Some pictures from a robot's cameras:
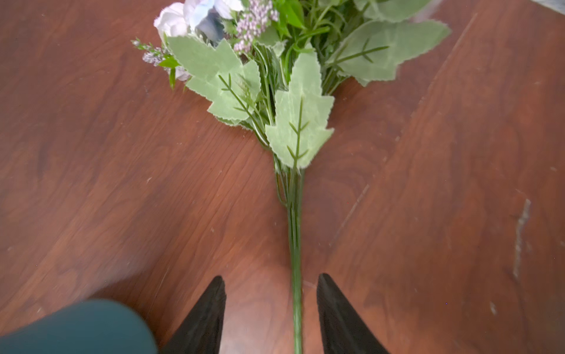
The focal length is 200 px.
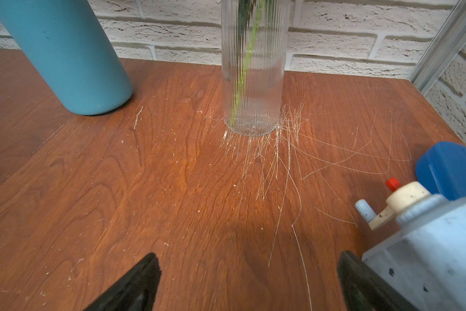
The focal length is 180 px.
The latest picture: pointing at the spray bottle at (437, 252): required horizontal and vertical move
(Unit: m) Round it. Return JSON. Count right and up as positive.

{"right_m": 0.10, "up_m": 0.00}

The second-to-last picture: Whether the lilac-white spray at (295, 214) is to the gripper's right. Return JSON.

{"estimate": true}

